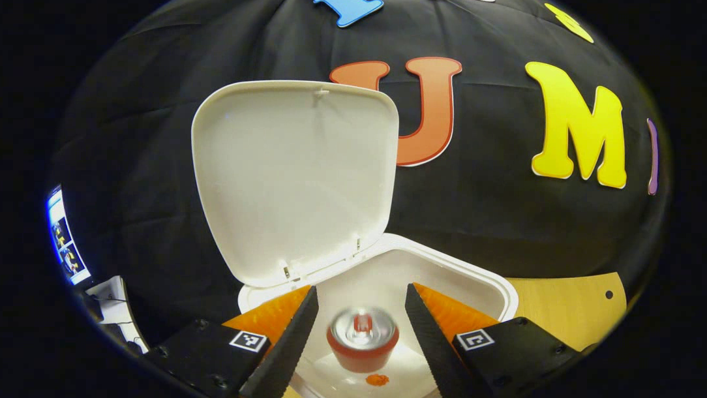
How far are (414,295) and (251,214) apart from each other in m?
0.131

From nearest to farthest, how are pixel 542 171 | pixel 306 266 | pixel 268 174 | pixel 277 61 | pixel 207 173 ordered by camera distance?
pixel 207 173, pixel 268 174, pixel 306 266, pixel 542 171, pixel 277 61

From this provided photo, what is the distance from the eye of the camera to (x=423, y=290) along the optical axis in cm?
12.2

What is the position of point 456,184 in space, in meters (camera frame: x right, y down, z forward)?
(0.209, -0.035, 0.388)

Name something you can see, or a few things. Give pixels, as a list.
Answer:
- lit screen (61, 238)

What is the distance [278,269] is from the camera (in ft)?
0.548

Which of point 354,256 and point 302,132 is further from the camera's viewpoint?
point 354,256

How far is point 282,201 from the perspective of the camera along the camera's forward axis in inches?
5.93

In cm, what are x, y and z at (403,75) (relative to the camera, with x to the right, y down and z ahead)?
(10.1, -30.2, 36.4)

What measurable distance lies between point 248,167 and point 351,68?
1.417 ft

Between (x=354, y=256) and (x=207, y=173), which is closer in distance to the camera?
(x=207, y=173)

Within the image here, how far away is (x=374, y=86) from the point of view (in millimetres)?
395

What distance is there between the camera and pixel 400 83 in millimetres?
373

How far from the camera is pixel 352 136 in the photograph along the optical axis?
16.9cm

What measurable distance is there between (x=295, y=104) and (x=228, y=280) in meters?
0.722

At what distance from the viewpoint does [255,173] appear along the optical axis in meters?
0.130

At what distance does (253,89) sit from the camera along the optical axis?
0.103m

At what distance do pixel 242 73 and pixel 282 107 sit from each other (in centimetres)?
56.4
